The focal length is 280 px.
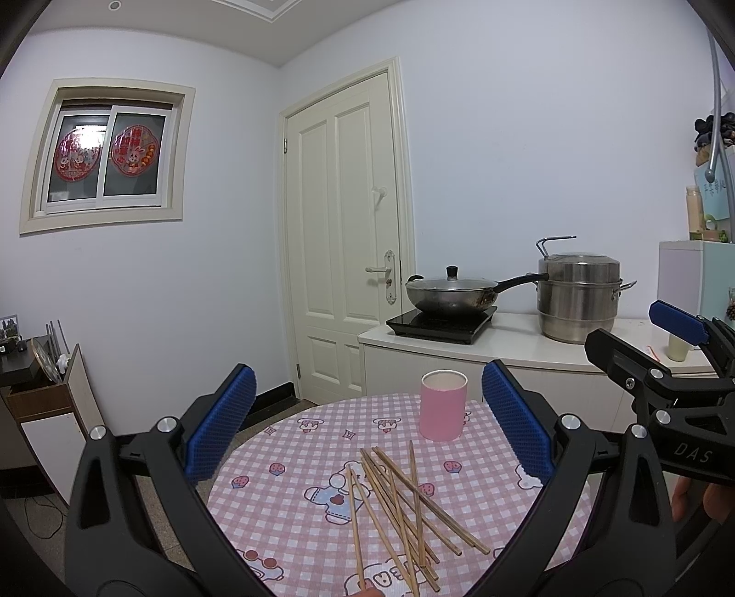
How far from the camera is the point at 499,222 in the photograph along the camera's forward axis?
1018mm

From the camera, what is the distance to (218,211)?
1471 millimetres

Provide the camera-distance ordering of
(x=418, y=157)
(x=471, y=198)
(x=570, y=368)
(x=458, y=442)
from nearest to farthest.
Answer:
(x=458, y=442) → (x=570, y=368) → (x=471, y=198) → (x=418, y=157)

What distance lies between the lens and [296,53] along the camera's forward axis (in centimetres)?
154.5

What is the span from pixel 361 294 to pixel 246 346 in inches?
32.78

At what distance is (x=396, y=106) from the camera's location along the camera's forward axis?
119.5 centimetres

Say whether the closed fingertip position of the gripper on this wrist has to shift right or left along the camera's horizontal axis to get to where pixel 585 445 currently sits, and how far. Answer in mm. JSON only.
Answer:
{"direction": "right", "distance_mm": 60}

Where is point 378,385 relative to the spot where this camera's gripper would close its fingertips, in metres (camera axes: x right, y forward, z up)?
(0.027, 0.704, -0.277)

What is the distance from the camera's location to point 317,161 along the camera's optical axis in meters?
1.550

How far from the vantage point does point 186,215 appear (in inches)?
51.69

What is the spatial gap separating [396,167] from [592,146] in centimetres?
89.0

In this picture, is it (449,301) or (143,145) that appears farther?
(143,145)

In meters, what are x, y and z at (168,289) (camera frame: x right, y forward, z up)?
(-1.076, 1.247, -0.033)

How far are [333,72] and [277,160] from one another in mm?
701

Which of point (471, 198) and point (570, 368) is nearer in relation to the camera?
point (570, 368)

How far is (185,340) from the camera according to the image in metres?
1.320

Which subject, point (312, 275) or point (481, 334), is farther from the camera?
point (312, 275)

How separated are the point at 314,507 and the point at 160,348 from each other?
4.551 feet

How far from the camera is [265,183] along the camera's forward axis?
1717mm

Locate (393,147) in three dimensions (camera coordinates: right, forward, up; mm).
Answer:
(114, 1246, 647)

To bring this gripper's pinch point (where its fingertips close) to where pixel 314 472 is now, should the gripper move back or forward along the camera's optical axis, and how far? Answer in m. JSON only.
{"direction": "forward", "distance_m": 0.231}

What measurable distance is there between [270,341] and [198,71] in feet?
6.213

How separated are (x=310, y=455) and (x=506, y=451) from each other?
325 millimetres

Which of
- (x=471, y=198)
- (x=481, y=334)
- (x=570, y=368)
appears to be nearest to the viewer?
(x=570, y=368)

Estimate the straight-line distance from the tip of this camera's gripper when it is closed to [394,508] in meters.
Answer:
0.301

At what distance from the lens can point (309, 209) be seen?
63.94 inches

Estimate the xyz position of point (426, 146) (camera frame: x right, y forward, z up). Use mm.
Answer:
(257, 1151, 611)
